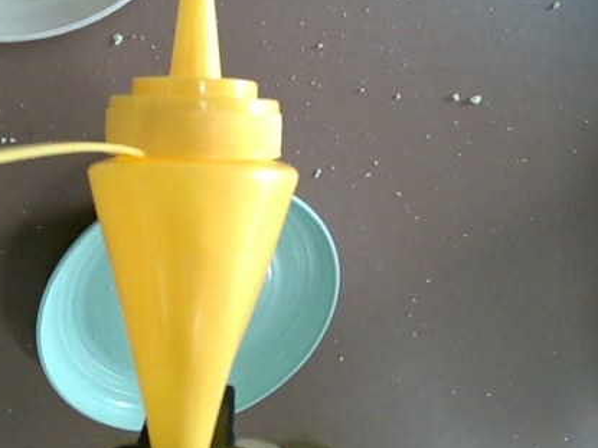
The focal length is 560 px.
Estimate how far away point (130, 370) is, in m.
0.381
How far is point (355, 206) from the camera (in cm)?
39.0
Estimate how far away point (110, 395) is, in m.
0.372
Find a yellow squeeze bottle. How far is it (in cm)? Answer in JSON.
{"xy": [193, 212], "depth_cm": 10.3}
